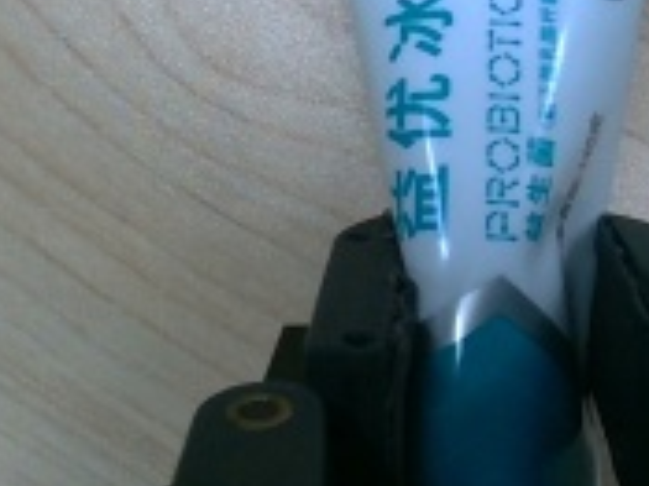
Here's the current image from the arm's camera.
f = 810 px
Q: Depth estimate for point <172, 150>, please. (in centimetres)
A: around 11.7 cm
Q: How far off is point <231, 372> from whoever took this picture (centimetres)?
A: around 11.5 cm
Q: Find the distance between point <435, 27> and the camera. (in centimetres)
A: around 8.0 cm
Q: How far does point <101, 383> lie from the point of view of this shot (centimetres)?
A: around 11.8 cm
